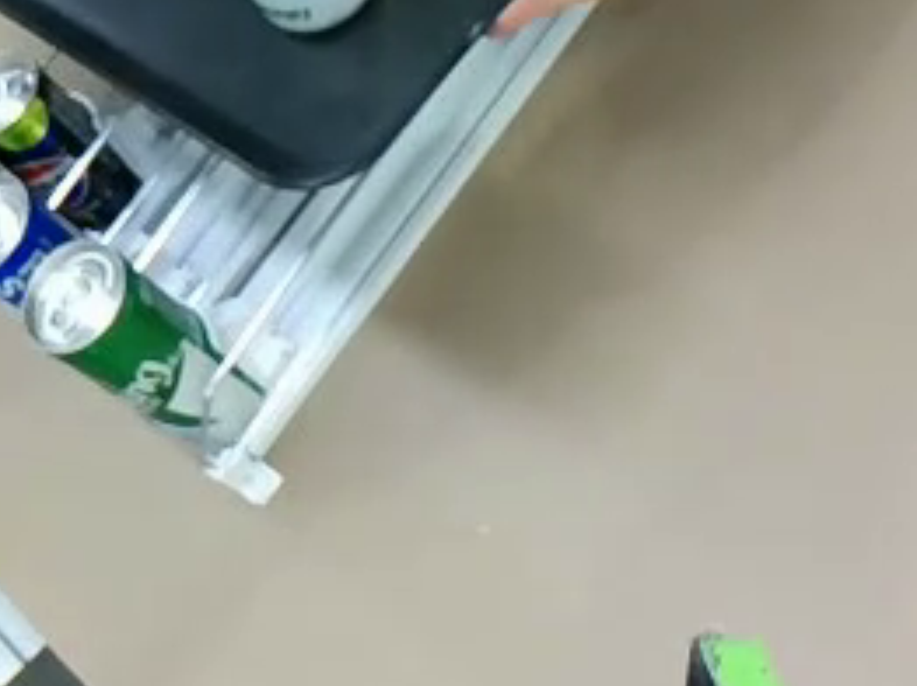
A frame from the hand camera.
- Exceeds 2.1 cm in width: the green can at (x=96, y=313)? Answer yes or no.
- Yes
